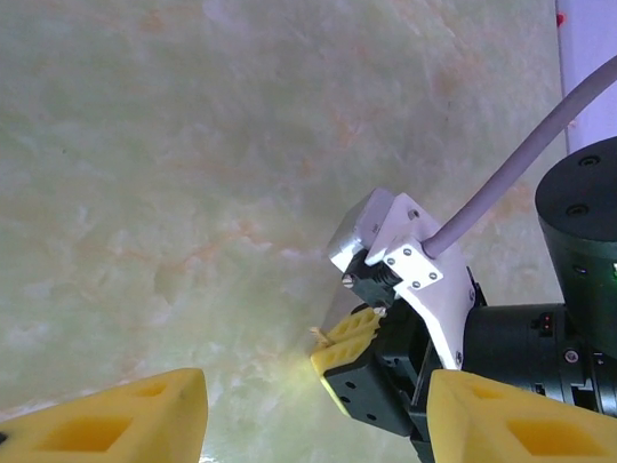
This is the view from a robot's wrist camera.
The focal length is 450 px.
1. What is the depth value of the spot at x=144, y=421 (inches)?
2.7 inches from the camera.
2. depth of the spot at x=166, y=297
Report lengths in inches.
About 8.8 inches.
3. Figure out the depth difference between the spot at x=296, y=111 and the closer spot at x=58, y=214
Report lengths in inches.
Close to 4.0 inches.
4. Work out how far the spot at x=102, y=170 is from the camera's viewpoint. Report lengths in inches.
Roughly 8.1 inches from the viewpoint.
